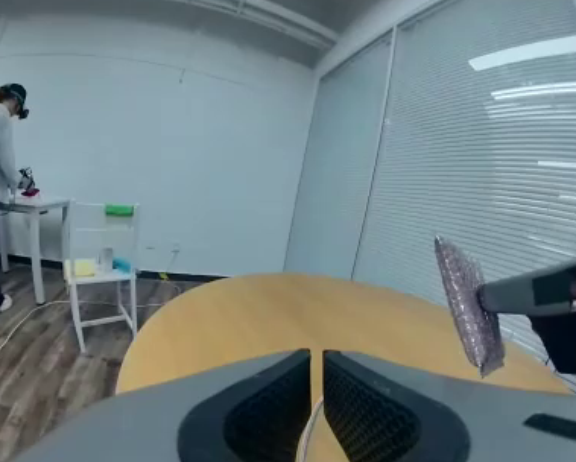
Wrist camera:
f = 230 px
- Find the distance between point (181,174) and the camera. [mm]
- 2067 millimetres
- Looking at this photo, would you say the small white shelf at (101,274) is nearer to the camera than point (158,376)?
- no
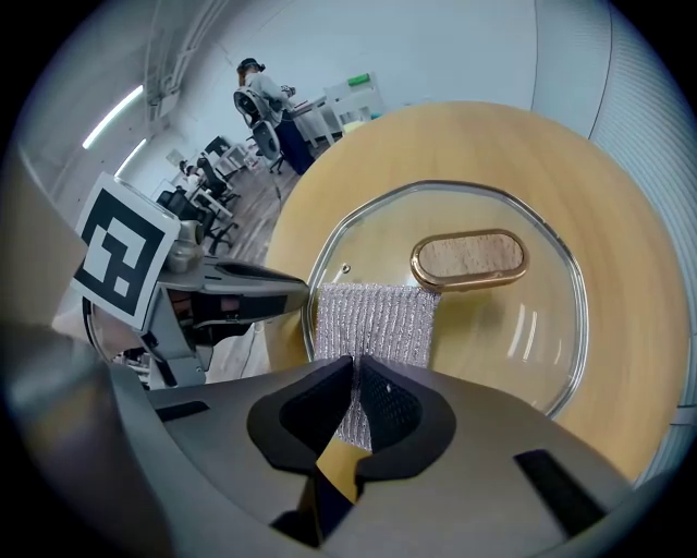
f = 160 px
- Find the distance between the silver scrubbing cloth at (374,316) and the camera. [mm]
- 119 millimetres
- Looking at this photo, would you say the handle at (469,256) is nearer to the camera than point (241,173)?
- yes
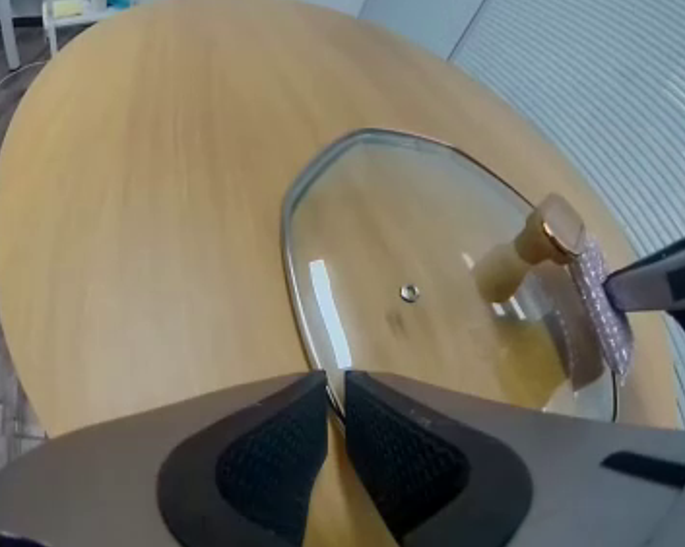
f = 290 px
- Find the distance between point (162,402) and the camera. [mm]
- 93 millimetres
- Looking at this photo, would you say point (511,35) is nearer to the camera than point (307,237)?
- no
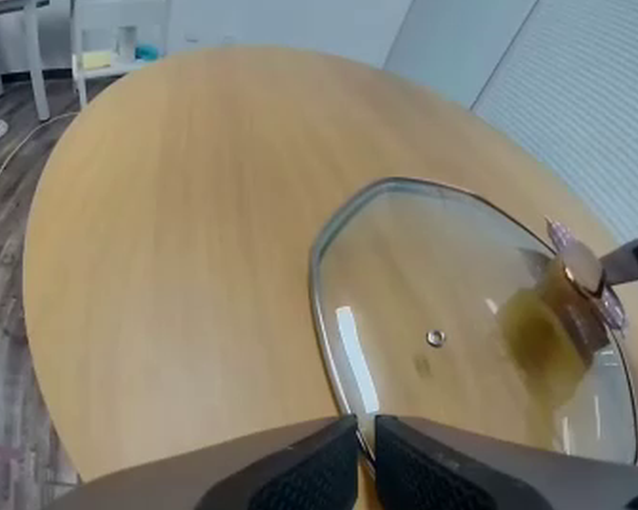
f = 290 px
- Find the distance between point (456,204) and the camera. [mm]
- 269 millimetres
- Looking at this photo, would you say point (467,499) is nearer to the camera than the lid at (469,320)?
- yes
